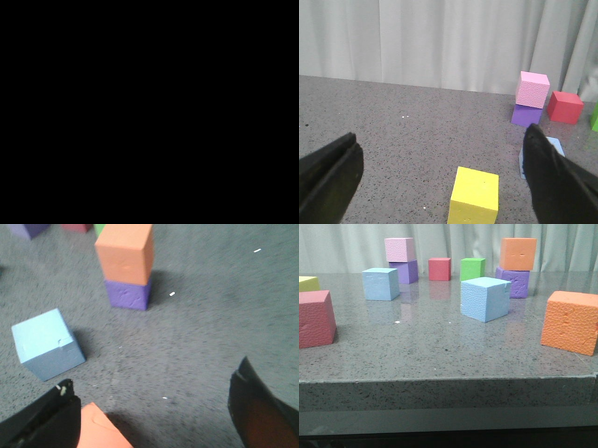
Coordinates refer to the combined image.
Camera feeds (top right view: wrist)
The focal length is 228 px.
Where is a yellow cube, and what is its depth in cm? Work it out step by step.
Pixel: (474, 196)
Endpoints: (451, 194), (498, 201)
Apparent size = √((498 − 451)² + (201 − 194)²) = 48 px
Physical size ≈ 6.0 cm
Depth = focal length × physical size / apparent size = 228 × 6.0 / 48 = 28.5 cm
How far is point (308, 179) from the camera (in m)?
0.064
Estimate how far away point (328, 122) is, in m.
0.510
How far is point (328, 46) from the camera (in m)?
0.675
